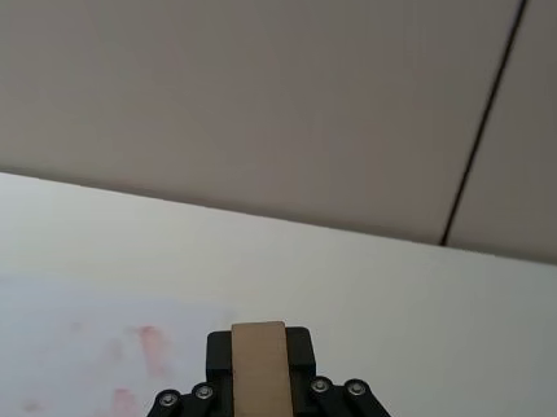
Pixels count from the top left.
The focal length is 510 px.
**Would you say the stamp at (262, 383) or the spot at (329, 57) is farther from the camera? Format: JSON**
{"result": "spot at (329, 57)"}

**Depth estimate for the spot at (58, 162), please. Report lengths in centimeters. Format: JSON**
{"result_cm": 43.5}

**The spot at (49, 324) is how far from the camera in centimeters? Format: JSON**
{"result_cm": 31.6}

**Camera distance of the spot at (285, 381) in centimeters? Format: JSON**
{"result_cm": 15.2}

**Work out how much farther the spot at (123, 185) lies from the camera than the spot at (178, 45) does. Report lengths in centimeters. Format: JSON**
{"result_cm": 8.0}

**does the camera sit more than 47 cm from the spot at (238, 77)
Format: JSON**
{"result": false}

